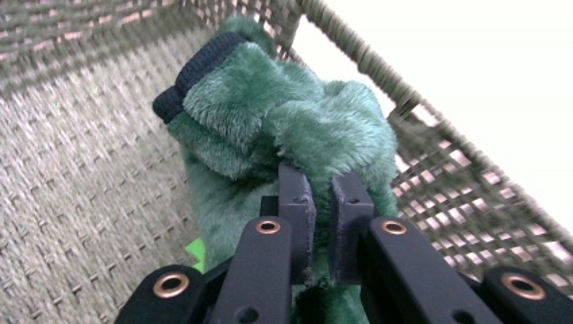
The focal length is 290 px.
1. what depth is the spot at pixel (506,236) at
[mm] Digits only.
164
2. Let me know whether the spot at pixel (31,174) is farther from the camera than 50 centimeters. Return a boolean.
False
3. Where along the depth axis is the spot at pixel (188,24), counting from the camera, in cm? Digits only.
28.4
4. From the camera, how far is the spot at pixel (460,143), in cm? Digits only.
14.7
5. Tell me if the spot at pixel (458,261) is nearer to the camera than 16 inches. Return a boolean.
True
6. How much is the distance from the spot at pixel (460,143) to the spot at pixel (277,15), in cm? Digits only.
14.7
